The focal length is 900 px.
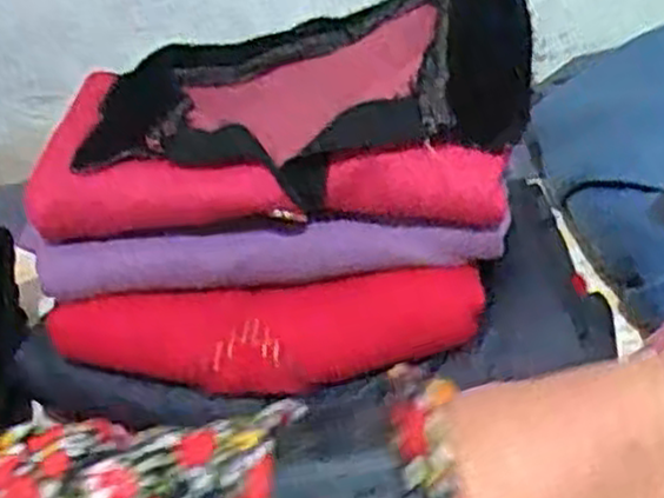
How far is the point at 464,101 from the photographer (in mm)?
498

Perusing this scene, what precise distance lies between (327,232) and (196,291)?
0.096 metres

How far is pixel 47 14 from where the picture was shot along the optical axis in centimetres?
106.5

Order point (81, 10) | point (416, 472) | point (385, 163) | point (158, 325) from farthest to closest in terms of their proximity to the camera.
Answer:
point (81, 10) > point (158, 325) > point (385, 163) > point (416, 472)

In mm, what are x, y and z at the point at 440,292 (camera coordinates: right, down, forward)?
(66, 27, 545)

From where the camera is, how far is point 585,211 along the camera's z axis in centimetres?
74.2

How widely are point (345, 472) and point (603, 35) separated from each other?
905 millimetres

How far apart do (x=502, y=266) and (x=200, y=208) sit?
0.280 meters

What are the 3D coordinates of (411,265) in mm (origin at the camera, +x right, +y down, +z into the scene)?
(48, 10, 539)

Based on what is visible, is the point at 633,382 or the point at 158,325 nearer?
the point at 633,382

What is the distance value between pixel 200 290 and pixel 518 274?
26.6 cm

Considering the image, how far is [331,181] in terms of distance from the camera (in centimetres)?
50.7

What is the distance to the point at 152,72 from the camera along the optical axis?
63.7 centimetres

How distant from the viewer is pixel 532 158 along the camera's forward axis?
2.807ft

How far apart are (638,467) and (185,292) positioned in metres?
0.373

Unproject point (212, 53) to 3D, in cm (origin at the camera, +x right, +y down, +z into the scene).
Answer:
(-8.7, -14.2, 65.4)

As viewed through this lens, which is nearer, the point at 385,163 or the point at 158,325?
the point at 385,163

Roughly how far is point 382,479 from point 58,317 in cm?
38.6

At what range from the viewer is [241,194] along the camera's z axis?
1.697 ft

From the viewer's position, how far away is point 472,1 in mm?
516

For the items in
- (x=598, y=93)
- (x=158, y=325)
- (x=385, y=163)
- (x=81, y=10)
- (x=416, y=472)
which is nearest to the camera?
(x=416, y=472)

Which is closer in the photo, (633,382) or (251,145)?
(633,382)

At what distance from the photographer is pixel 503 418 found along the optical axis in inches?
9.88
